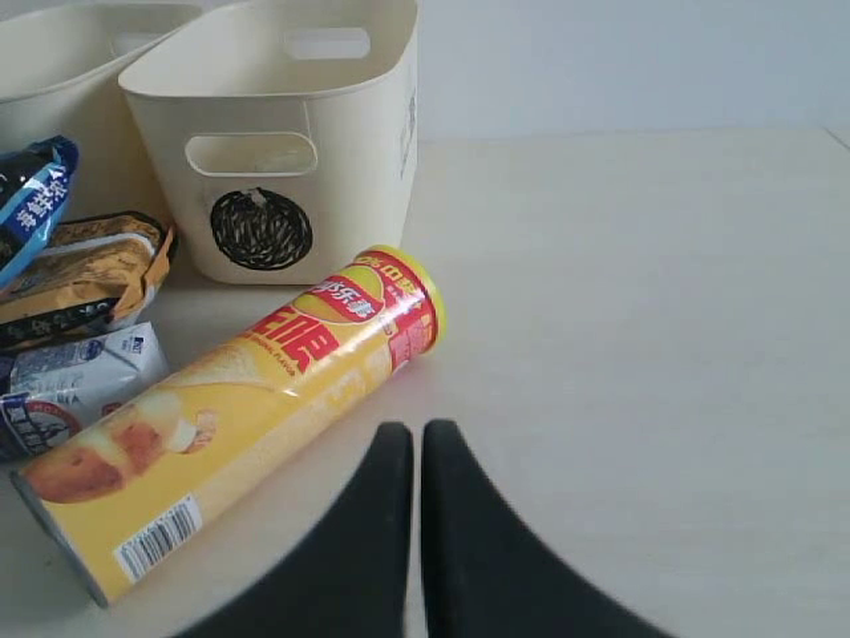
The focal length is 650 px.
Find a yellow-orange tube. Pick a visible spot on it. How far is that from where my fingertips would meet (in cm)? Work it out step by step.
Where the fingertips would meet: pixel (418, 465), depth: about 12.0 cm
Yellow-orange tube: pixel (254, 400), depth: about 29.4 cm
Forward = object depth - fingertip depth = 29.4 - 12.0 = 17.4 cm
Right of the fingertips: about -7.4 cm
Down from the fingertips: about 1.7 cm
Straight-line distance = sqrt(forward^2 + right^2 + down^2) = sqrt(17.4^2 + (-7.4)^2 + 1.7^2) = 19.0 cm
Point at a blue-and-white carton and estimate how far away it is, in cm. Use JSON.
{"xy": [73, 386], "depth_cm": 32.7}
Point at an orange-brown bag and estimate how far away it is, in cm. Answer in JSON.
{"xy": [80, 273], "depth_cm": 36.3}
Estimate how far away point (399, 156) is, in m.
0.451
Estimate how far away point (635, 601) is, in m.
0.269
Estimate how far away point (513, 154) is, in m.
0.629
